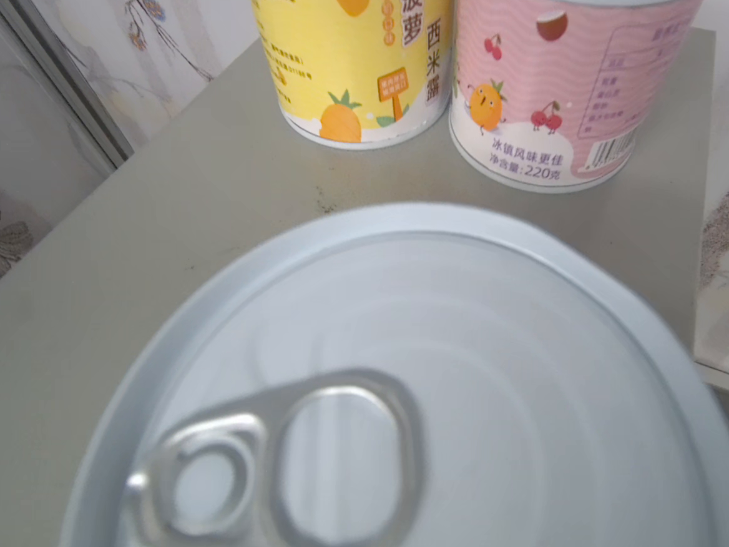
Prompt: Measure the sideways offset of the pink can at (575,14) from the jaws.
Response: Right by 3.9 centimetres.

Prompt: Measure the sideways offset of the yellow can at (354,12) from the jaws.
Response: Left by 2.0 centimetres.

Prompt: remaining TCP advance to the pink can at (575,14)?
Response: 6.5 centimetres.

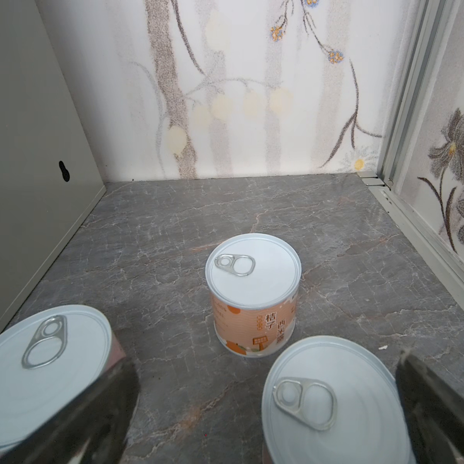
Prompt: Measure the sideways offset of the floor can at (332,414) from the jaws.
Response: Right by 3.4 centimetres.

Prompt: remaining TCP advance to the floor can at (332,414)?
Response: 1.4 centimetres.

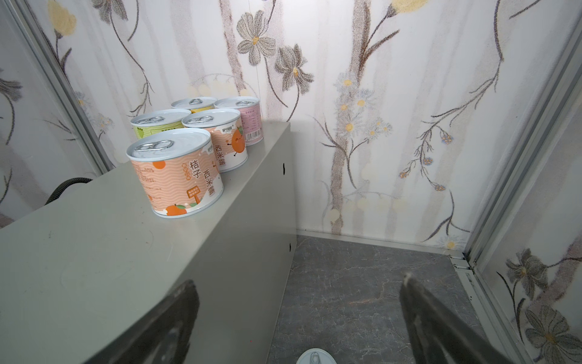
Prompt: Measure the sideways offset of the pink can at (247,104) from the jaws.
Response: Left by 8.0 centimetres.

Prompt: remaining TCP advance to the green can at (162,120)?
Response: 22.3 centimetres.

